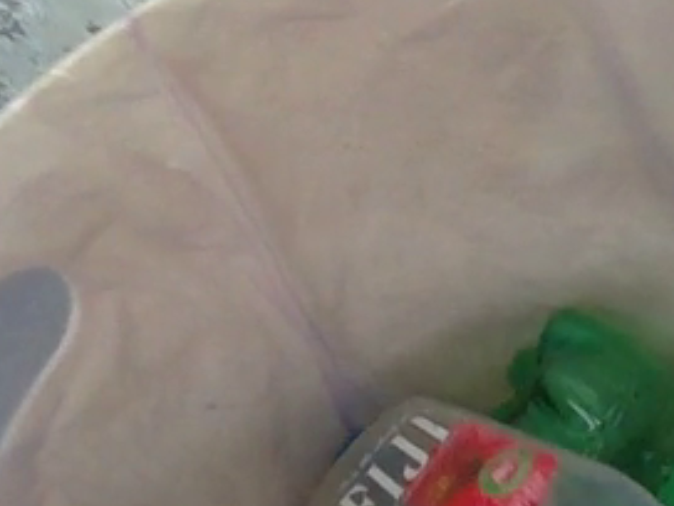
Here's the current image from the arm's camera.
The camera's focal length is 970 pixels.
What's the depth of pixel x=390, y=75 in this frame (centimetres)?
I'd say 22.1cm.
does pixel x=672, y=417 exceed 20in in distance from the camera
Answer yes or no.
No.
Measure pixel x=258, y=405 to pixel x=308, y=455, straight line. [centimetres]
Roughly 3.6cm in a straight line.
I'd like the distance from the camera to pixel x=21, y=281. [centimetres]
20.5cm.
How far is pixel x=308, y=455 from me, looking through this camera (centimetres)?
Roughly 30.3cm from the viewpoint.
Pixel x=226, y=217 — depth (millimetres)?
235mm or so.
